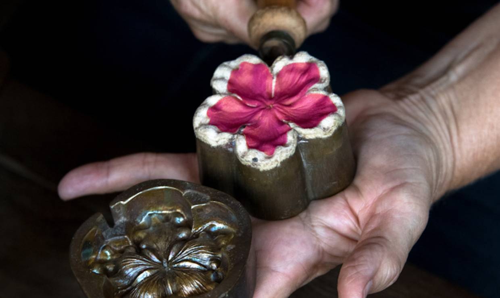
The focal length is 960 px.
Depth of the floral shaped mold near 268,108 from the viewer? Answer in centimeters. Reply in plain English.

Roughly 40.9 centimeters.

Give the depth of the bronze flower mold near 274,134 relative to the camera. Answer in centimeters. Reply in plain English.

The depth is 40.0 centimeters.

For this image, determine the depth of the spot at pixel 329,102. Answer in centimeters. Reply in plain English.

Close to 40.7 centimeters.

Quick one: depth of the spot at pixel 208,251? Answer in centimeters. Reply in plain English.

The camera is 38.7 centimeters from the spot at pixel 208,251.

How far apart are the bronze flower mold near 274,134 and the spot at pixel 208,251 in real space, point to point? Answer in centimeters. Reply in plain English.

Looks like 5.6 centimeters.

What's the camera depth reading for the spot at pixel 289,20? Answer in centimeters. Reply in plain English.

It's 43.2 centimeters away.

